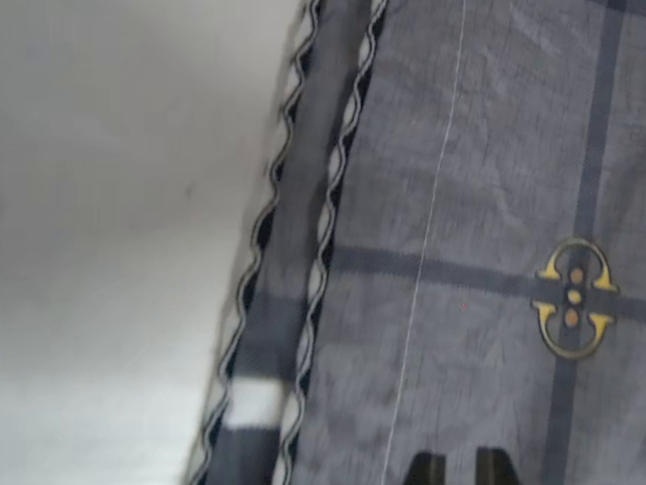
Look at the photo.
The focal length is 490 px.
Input: Please report the distance between the lens and the surface at (x=315, y=172).
Output: 5.8 in
Input: Checking: how far is the surface at (x=98, y=221) from my camera right now?
Output: 5.4 in
Input: I'm wondering how far the surface at (x=443, y=103) is from the surface at (x=315, y=172).
Output: 1.8 in
Input: What's the as-the-crow-flies distance from the surface at (x=315, y=433) to the surface at (x=513, y=277)?
Output: 3.0 in
Input: The surface at (x=513, y=277) is how far from the camera?
Output: 6.4 in
Input: depth of the surface at (x=604, y=342)
Output: 6.5 in
Input: Length of the straight line joining the surface at (x=98, y=221) and the surface at (x=408, y=428)?
Output: 4.0 in
